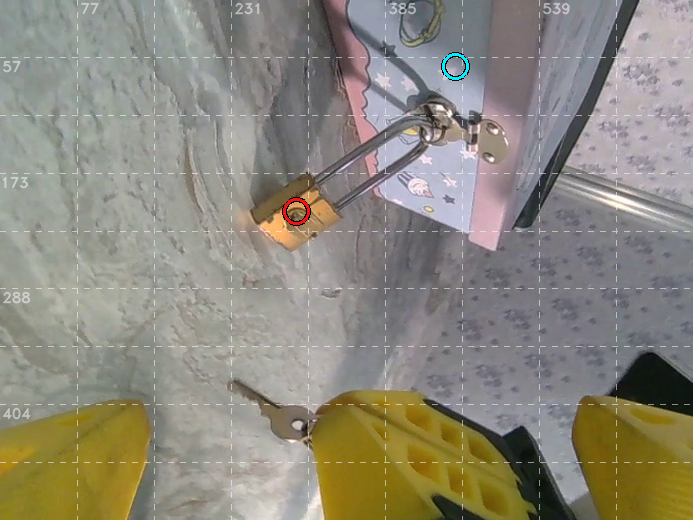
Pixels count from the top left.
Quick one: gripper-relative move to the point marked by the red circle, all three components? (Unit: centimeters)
2.2 left, then 2.2 up, then 7.5 forward
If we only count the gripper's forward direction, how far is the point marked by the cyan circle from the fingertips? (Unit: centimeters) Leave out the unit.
7.6
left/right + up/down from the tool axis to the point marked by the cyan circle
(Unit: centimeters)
3.0 right, then 6.9 up
